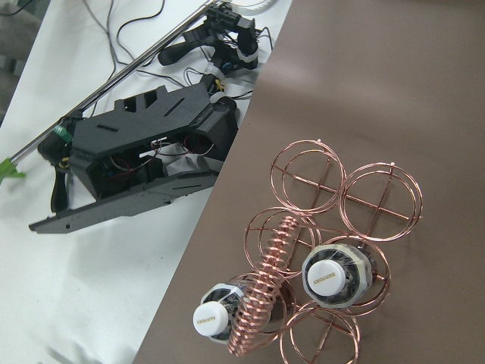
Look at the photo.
width of the white cap at x=211, y=318 in scene (millimetres) = 35
